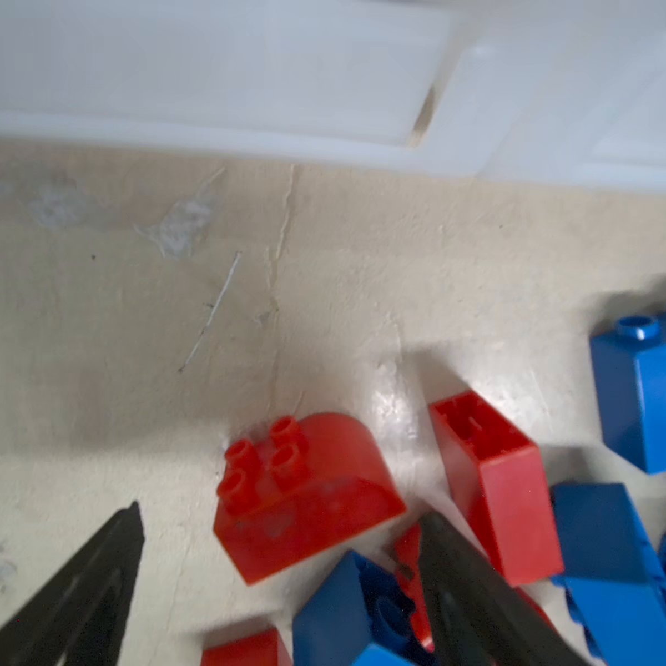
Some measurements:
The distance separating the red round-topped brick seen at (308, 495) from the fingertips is 0.013m.
